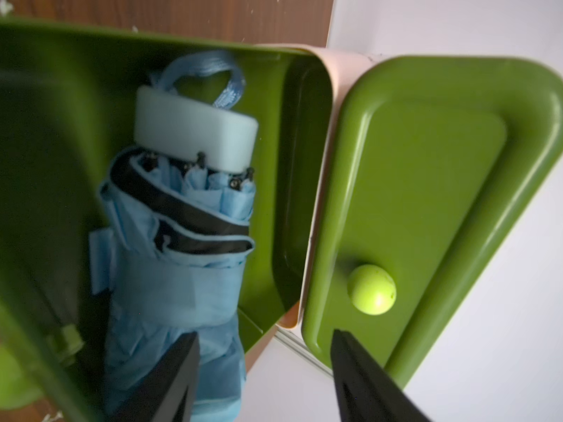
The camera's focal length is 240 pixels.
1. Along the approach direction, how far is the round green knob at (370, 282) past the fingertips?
Estimated 0.030 m.
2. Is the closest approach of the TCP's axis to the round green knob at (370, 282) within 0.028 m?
No.
